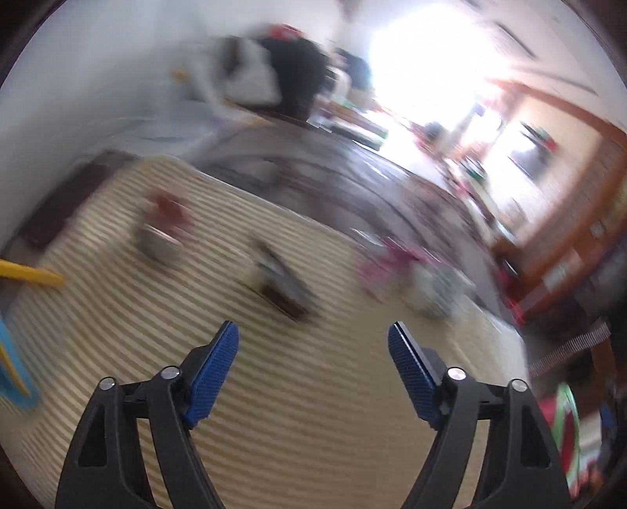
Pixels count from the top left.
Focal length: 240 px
Between the surface at 179,89 and the surface at 297,455, the one that comes first in depth is the surface at 297,455.
Relative to the camera, the surface at 136,198 sits at a depth of 24.3 cm.
From where the picture was taken, the surface at 332,376 is about 20.3 cm away.
Looking through the camera, the surface at 317,91 is about 68.2 cm away.
Taking depth into account, the surface at 297,455 and the surface at 270,467 are 2.4 cm apart.
Relative to the surface at 270,467, the surface at 515,261 is further back by 177.6 cm.
